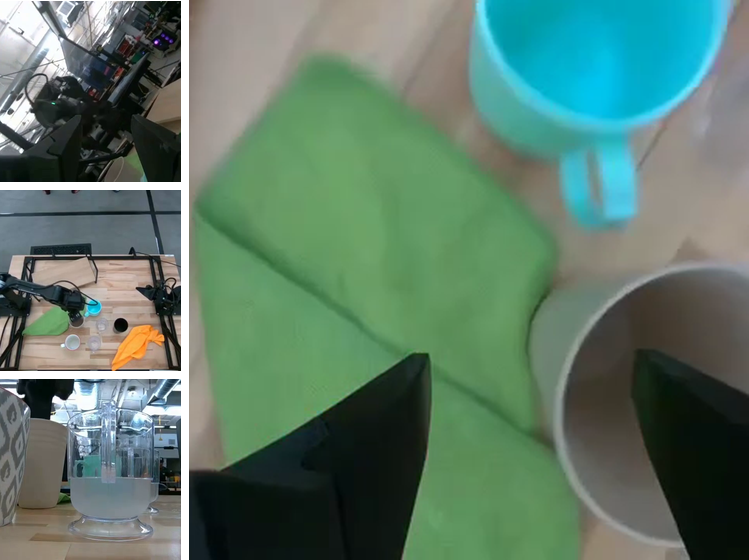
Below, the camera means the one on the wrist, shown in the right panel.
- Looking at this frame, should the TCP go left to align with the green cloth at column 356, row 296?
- yes
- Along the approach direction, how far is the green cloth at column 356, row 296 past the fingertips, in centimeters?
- Looking down the gripper's axis, the fingertips are behind the green cloth at column 356, row 296 by 13.3 centimeters.
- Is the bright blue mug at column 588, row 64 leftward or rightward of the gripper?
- To bring the tool in line with the bright blue mug at column 588, row 64, nudge it right.
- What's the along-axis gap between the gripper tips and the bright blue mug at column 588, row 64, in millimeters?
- Along where the gripper points, the separation between its tips and the bright blue mug at column 588, row 64 is 170 millimeters.
